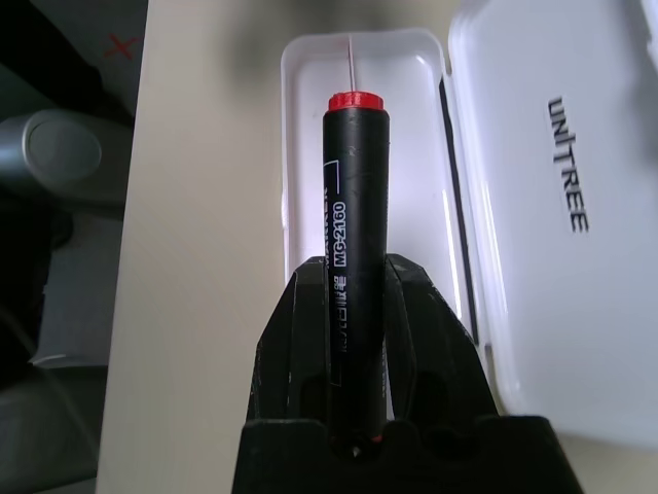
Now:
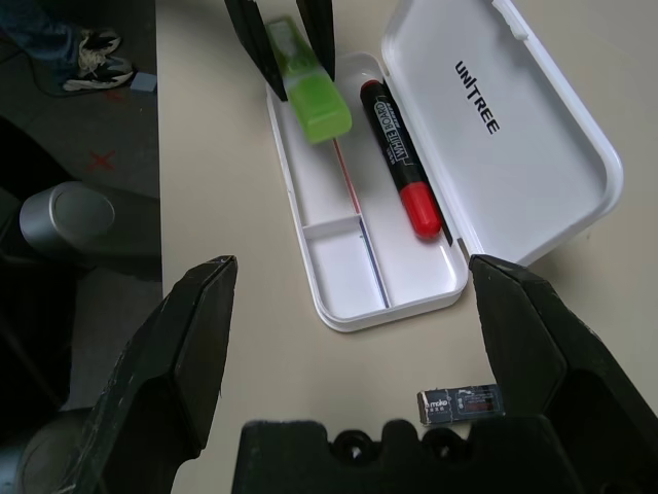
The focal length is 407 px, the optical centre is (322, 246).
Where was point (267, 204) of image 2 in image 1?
[255, 229]
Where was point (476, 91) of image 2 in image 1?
[570, 156]
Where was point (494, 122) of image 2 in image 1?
[582, 216]
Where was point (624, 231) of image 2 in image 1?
out of view
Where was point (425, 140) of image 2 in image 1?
[476, 187]
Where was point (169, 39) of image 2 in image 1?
out of view
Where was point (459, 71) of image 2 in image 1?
[552, 113]
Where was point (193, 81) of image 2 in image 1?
[191, 27]
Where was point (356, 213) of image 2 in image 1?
hidden
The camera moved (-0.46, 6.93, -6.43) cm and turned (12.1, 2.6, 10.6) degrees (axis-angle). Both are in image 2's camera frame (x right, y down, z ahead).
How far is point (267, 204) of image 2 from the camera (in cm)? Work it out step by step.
Same point in image 1: (255, 229)
Lens distortion: small
Corrected for the turn = (255, 229) rotated by (-12.1, -2.6, -10.6) degrees = (241, 330)
Disparity in y = 330 - 204 = 126 px
Pixels from centre = 330 - 246 = 84 px
Depth = (focal length × move down - pixels from centre × move ahead) / disparity = (407 × 6.93 - 84 × (-6.43)) / 126 = (2820.51 - (-540.12)) / 126 = 3360.63 / 126 = 26.7 cm
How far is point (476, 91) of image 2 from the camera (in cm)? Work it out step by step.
Same point in image 1: (570, 156)
Lens distortion: small
Corrected for the turn = (570, 156) rotated by (-12.1, -2.6, -10.6) degrees = (526, 204)
Disparity in y = 204 - 91 = 113 px
Pixels from centre = 204 - 246 = -42 px
Depth = (focal length × move down - pixels from centre × move ahead) / disparity = (407 × 6.93 - (-42) × (-6.43)) / 113 = (2820.51 - 270.06) / 113 = 2550.45 / 113 = 22.6 cm
